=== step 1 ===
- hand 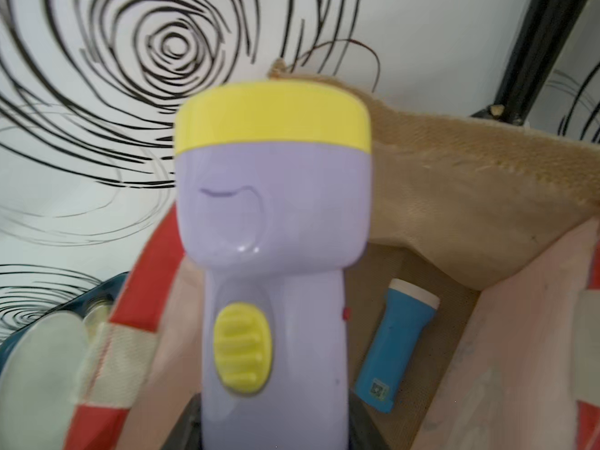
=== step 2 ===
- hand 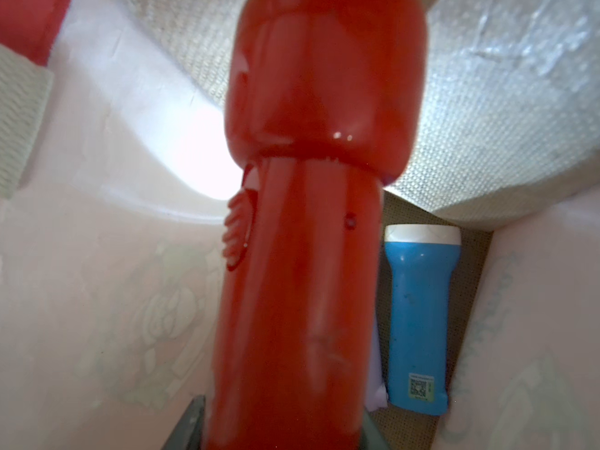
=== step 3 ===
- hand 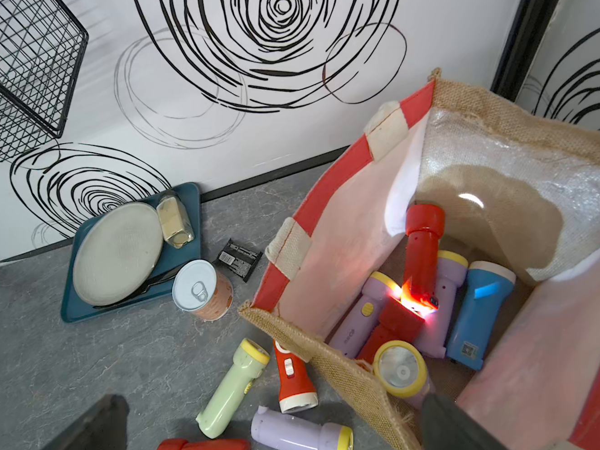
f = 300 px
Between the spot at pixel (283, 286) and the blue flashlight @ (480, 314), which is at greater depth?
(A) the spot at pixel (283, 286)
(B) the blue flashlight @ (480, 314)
B

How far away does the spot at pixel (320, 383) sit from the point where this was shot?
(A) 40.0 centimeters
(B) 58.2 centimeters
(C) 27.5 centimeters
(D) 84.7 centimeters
A

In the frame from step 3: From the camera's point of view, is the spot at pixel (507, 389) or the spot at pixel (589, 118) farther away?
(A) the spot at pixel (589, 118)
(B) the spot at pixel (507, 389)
A

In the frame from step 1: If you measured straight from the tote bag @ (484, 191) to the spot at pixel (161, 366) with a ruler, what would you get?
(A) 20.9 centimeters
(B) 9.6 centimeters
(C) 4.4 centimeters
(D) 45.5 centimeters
A

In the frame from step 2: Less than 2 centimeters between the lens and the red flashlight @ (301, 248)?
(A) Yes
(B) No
B

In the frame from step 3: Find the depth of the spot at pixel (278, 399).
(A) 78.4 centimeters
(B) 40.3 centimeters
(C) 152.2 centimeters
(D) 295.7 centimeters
B

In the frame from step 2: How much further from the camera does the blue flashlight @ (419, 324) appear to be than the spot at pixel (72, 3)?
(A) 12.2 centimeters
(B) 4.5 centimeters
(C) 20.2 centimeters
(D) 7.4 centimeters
A

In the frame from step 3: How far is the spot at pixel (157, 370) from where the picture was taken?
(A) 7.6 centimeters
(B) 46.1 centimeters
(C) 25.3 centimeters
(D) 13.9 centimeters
B

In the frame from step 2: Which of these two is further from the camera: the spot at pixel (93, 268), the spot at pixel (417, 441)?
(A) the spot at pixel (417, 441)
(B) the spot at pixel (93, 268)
A

